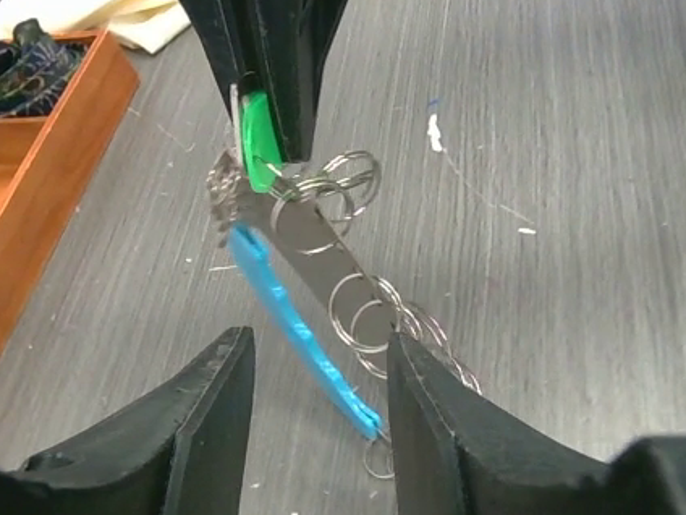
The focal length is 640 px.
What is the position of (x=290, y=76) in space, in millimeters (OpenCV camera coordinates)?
(-13, -44, 154)

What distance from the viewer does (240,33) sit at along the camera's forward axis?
151 millimetres

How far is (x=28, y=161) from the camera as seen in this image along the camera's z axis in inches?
15.45

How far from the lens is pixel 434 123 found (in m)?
0.391

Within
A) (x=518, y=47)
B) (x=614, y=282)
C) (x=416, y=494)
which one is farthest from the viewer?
(x=518, y=47)

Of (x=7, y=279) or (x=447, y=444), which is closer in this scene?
(x=447, y=444)

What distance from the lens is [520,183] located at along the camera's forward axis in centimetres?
35.0

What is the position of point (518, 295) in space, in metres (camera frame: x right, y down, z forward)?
(0.086, 0.019, 0.313)

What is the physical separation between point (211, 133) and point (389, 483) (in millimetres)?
269

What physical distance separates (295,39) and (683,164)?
262 mm

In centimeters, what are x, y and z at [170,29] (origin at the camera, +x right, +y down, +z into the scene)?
(-13.9, -18.3, 50.9)

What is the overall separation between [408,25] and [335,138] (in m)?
0.111

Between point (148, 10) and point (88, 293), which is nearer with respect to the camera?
point (88, 293)

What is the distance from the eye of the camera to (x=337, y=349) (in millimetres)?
321

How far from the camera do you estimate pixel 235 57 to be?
152mm

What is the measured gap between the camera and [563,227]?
32.8 cm

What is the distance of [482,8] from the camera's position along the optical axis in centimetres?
44.0

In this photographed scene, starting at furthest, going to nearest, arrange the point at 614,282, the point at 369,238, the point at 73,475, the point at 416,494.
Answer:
1. the point at 369,238
2. the point at 614,282
3. the point at 416,494
4. the point at 73,475

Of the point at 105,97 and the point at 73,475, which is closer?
the point at 73,475

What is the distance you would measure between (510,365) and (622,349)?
0.049 metres

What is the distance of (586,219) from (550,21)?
0.161 meters

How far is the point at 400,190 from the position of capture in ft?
1.211

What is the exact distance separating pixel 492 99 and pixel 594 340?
16.8 centimetres
